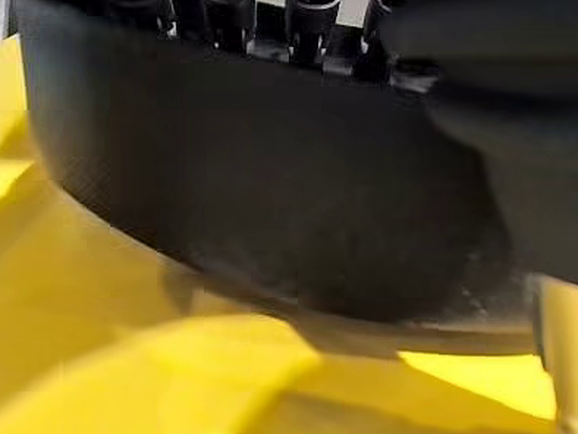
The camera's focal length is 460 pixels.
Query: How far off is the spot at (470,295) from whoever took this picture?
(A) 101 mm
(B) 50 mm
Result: (A) 101 mm
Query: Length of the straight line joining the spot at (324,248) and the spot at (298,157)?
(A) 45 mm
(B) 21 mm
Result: (B) 21 mm
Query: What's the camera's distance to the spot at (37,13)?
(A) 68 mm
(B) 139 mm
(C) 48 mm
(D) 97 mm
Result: (D) 97 mm
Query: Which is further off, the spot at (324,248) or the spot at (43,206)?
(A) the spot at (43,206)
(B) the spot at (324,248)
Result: (A) the spot at (43,206)
